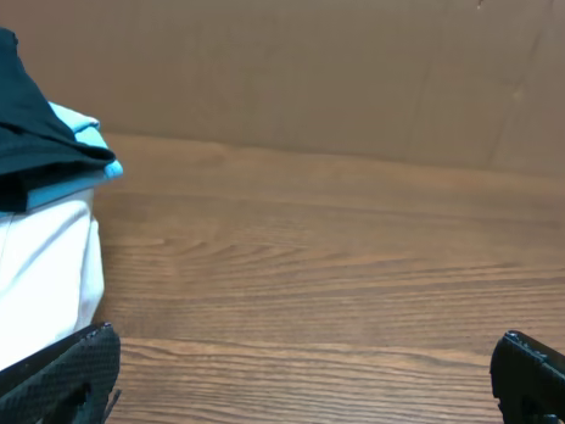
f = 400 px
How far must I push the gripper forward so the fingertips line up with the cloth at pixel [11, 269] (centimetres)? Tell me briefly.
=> The cloth at pixel [11, 269]: 10.9 cm.
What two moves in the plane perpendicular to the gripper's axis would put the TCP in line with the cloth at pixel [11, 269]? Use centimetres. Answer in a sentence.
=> The gripper should go 16.5 cm to the left and 5.6 cm down.
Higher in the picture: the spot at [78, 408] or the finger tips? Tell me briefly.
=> The finger tips are higher in the picture.
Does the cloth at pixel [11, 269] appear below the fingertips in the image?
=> No.
